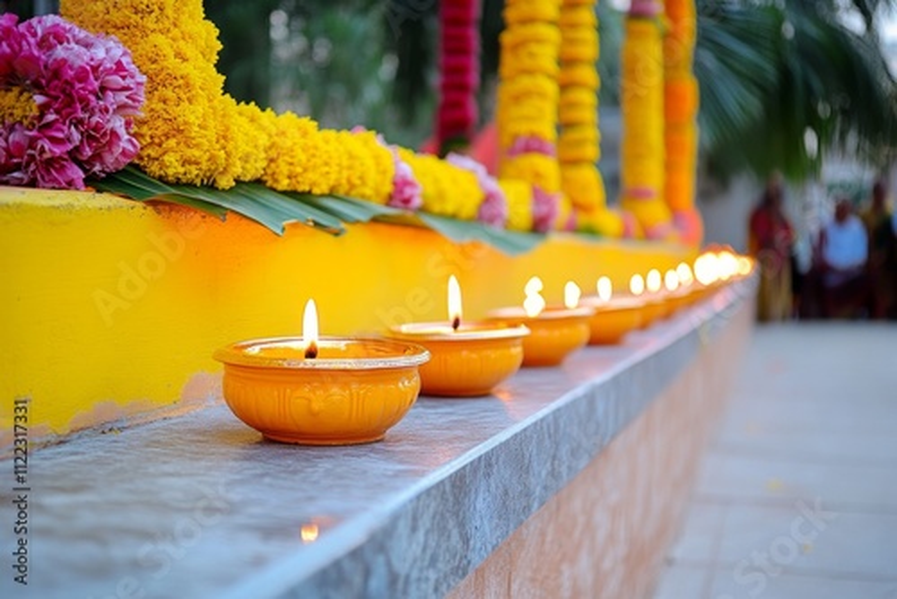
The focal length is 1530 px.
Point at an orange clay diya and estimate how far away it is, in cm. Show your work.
Position in the image: (322, 384)
Edges: (225, 384), (418, 386)
Apparent size = √((418 - 225)² + (386 - 384)²) = 193 px
Actual size ≈ 10.4 cm
Depth = focal length · actual size / apparent size = 1530 · 10.4 / 193 = 82.4 cm
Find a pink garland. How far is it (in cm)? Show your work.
Position in the image: (488, 189)
Edges: (461, 155), (505, 225)
Apparent size = √((505 - 461)² + (225 - 155)²) = 83 px
Actual size ≈ 7.6 cm
Depth = focal length · actual size / apparent size = 1530 · 7.6 / 83 = 140.1 cm
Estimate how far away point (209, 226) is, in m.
0.941
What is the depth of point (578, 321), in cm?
114.2
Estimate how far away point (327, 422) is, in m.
0.817
